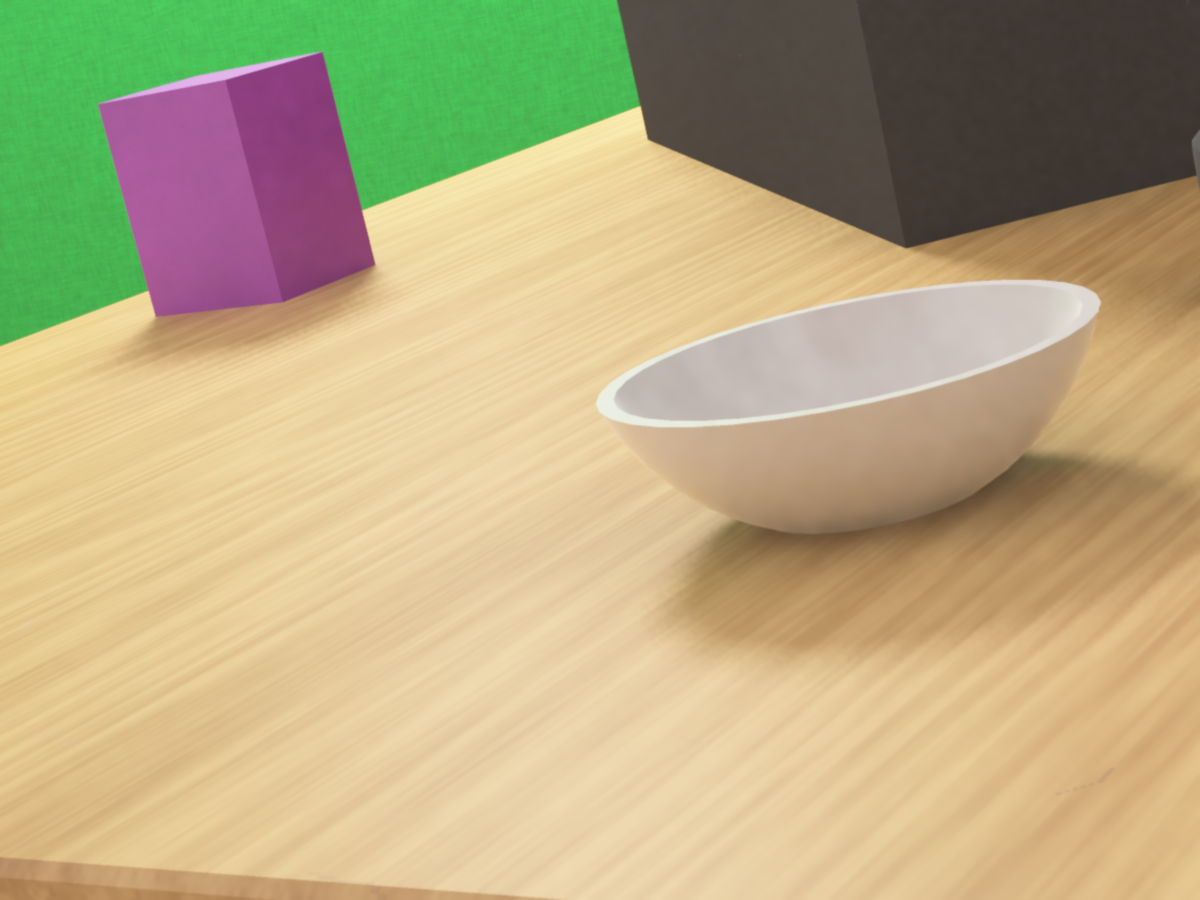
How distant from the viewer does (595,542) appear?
1.402ft

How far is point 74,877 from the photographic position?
12.91 inches

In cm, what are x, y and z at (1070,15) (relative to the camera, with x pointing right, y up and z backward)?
(12.2, 11.2, -63.4)

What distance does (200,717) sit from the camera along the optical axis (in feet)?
1.246

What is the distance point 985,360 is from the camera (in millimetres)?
433

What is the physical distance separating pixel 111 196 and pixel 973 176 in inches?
101.37

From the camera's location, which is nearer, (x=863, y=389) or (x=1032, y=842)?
(x=1032, y=842)

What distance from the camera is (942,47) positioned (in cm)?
63.0

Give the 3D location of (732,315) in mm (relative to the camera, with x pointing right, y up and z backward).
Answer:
(33, 33, -603)

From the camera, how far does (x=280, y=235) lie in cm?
80.2

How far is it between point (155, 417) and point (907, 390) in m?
0.321

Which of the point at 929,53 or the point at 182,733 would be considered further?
the point at 929,53

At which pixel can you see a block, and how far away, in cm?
(238,186), 79.7 cm

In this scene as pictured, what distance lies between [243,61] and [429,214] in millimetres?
2186

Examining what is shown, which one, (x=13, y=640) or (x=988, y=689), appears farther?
(x=13, y=640)

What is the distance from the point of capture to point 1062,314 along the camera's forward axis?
41.6 cm

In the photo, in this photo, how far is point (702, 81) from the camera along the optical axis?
2.846ft

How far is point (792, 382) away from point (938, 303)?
0.030 metres
